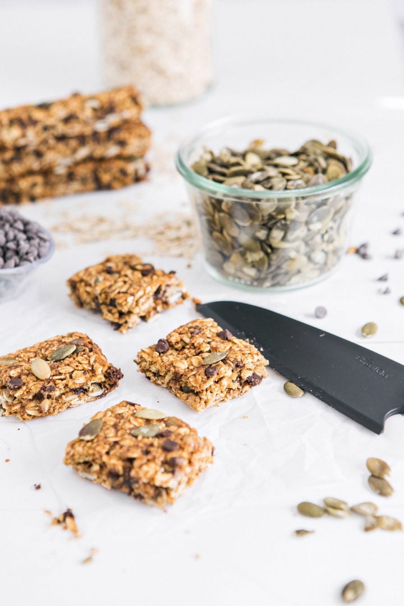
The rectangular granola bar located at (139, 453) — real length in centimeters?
6.3

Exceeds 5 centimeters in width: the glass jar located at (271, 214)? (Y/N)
Y

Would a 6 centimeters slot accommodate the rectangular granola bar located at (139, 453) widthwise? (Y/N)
Y

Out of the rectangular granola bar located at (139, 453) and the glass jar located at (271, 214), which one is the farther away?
glass jar

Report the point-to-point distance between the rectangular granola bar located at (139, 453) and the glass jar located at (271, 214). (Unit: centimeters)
16.0

